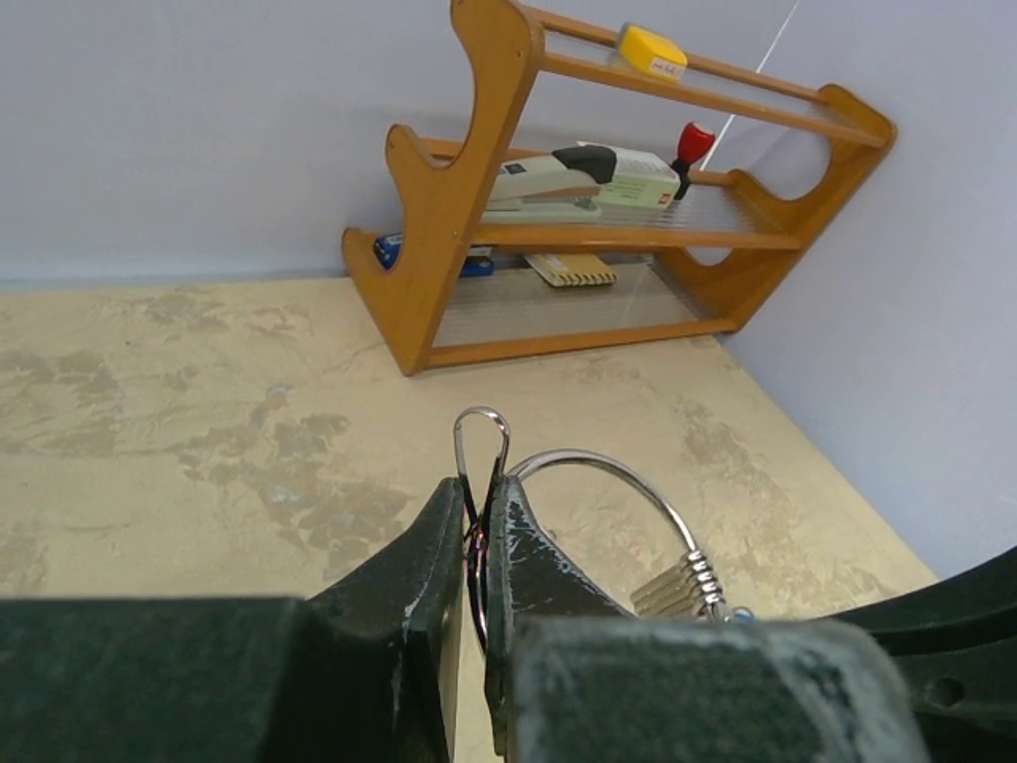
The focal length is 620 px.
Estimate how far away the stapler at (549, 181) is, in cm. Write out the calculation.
Physical span ≈ 5.6 cm
Endpoints: (549, 154), (549, 223)
Span in pixels = 223 - 154 = 69 px
Distance = focal length × physical span / span in pixels = 620 × 5.6 / 69 = 50.3 cm
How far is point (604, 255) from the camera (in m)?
0.86
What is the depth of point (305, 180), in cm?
58.1
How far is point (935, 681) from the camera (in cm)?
16.7
